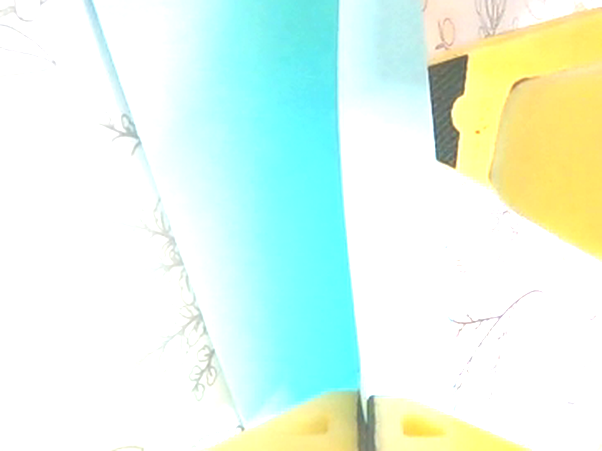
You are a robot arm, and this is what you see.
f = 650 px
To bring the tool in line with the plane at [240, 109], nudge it left.
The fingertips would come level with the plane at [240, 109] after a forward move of 2 centimetres.
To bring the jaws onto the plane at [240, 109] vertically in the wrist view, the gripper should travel 4 centimetres up.
